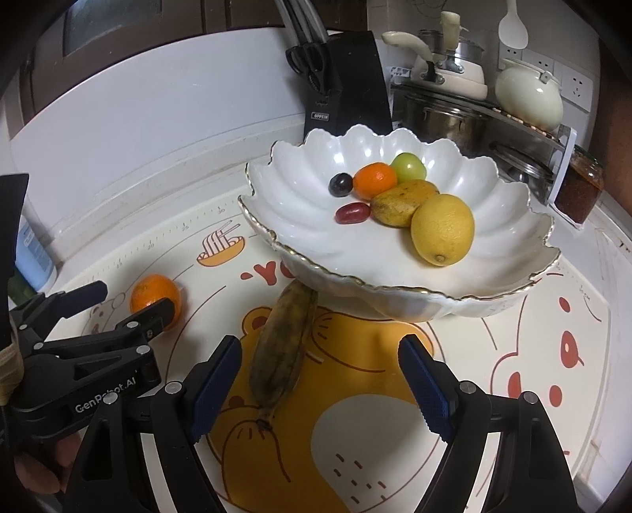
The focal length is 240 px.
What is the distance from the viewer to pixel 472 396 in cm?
6.6

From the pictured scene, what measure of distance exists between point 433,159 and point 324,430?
1.037 feet

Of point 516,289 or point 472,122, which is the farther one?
point 472,122

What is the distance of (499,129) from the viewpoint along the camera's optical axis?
39.0 centimetres

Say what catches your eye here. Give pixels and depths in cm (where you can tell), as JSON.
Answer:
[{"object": "black knife block", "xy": [347, 85], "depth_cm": 28.7}, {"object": "brown-spotted banana", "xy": [284, 349], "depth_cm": 13.1}, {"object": "white scalloped bowl", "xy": [300, 177], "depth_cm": 25.4}, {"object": "cream kettle", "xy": [529, 94]}, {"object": "red jar", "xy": [578, 189]}, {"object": "lemon", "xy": [442, 229], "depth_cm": 15.8}]

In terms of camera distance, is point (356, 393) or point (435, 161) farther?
point (435, 161)

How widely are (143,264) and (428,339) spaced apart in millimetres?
285

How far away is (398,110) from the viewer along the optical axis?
0.449 m

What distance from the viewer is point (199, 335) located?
16.3 cm

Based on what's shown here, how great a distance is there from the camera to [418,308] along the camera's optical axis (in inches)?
4.12

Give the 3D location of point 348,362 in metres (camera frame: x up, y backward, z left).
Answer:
(-0.059, -0.148, -0.018)

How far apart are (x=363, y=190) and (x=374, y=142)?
0.100 m

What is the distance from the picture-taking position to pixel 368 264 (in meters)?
0.196

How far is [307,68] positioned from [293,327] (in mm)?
368

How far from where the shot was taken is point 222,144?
0.343 m

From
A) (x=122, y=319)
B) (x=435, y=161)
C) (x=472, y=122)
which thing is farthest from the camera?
(x=472, y=122)

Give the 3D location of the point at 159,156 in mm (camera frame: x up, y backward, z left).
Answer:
(181, -290, 251)

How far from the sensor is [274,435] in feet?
0.383
